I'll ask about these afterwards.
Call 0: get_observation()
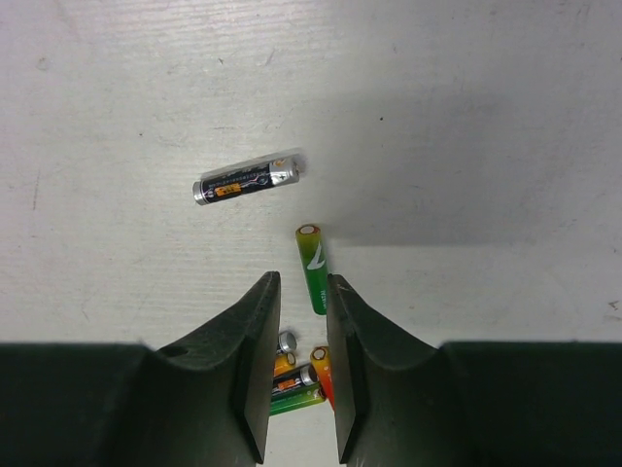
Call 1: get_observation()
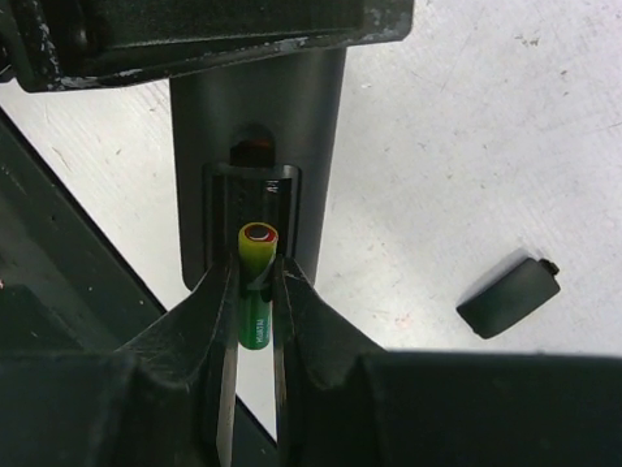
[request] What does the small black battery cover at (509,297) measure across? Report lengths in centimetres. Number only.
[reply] 2.7
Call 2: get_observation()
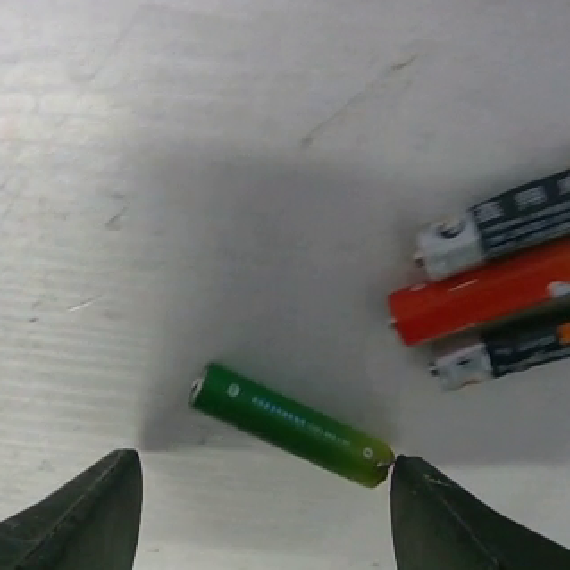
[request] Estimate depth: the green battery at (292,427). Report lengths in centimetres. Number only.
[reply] 14.2
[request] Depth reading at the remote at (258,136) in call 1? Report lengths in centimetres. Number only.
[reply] 13.8
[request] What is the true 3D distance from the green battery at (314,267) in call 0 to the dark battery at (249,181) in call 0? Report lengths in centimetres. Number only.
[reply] 4.6
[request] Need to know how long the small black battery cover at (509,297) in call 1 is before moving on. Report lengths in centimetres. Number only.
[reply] 6.1
